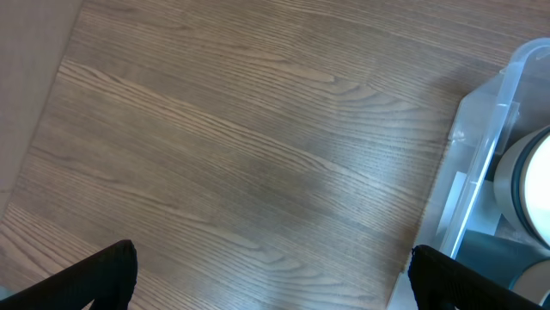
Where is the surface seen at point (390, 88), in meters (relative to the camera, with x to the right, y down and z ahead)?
(0.171, -0.101, 0.414)

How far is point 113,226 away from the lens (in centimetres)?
47.6

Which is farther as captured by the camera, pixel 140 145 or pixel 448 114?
pixel 140 145

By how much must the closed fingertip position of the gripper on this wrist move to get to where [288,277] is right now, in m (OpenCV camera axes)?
(0.020, 0.153, 0.332)

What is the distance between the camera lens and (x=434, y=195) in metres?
0.399

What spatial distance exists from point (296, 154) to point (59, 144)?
1.402 ft

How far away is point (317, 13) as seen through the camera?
1.427 ft

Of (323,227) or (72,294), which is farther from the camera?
(323,227)

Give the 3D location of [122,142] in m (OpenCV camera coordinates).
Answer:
(-0.264, -0.023, 0.478)

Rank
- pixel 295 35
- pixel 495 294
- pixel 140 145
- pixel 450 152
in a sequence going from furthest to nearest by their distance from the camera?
pixel 140 145 > pixel 295 35 > pixel 450 152 > pixel 495 294

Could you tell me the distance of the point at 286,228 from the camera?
1.412 feet

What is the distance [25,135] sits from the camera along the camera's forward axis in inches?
20.04

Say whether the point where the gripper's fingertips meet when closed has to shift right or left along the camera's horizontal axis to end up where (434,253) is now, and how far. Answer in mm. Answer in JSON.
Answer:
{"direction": "right", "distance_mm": 49}

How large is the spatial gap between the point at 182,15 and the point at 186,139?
0.692 feet

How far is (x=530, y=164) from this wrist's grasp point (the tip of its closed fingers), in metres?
0.335

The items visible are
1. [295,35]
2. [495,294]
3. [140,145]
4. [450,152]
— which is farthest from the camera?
[140,145]

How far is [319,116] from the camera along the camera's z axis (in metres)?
0.429

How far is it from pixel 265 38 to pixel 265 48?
17 millimetres

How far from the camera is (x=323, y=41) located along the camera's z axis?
432 millimetres

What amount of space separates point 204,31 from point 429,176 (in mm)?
420

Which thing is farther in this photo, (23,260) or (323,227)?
(23,260)

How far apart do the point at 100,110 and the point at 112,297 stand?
0.495m

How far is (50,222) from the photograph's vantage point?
19.51 inches

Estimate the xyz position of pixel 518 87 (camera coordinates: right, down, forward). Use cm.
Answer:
(31.4, -8.8, 35.7)

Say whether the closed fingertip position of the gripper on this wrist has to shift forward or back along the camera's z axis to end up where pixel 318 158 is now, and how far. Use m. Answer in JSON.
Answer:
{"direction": "forward", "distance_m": 0.332}

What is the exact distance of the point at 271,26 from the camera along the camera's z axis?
44.5 cm

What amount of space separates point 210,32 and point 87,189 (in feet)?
1.135
